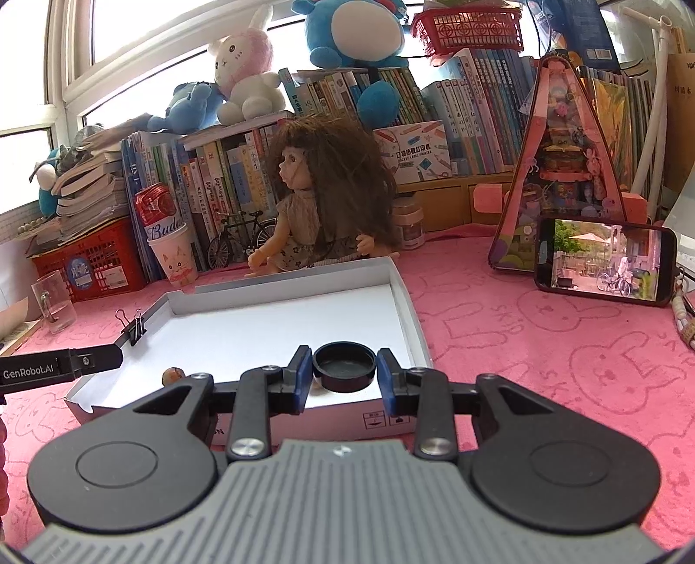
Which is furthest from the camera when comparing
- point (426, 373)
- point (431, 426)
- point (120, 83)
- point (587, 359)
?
point (120, 83)

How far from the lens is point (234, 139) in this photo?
20.63 inches

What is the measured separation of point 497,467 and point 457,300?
28.5 cm

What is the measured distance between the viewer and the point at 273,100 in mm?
518

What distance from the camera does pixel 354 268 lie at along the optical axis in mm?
376

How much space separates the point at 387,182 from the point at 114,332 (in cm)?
44.3

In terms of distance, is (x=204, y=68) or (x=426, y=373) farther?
(x=204, y=68)

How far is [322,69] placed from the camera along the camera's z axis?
0.495 m

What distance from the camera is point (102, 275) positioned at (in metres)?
0.556

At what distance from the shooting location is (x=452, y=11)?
1.337ft

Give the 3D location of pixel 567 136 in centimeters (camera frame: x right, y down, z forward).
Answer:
(23.6, -14.8, 25.8)

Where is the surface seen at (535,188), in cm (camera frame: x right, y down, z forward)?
(20.9, -9.6, 30.0)

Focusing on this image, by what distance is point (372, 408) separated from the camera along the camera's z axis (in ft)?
0.550

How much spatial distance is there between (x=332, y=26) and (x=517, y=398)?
59.5cm

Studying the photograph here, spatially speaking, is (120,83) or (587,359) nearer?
(587,359)

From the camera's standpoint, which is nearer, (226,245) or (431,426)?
(431,426)

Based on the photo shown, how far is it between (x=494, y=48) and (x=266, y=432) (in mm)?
651

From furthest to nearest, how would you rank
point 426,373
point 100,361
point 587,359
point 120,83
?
1. point 120,83
2. point 587,359
3. point 100,361
4. point 426,373

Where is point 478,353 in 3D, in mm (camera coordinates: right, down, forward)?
(107, 61, 236)

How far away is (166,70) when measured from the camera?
61.5cm

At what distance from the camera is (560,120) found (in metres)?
0.253

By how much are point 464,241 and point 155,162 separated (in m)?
0.567

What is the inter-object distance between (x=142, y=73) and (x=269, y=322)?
0.773 meters
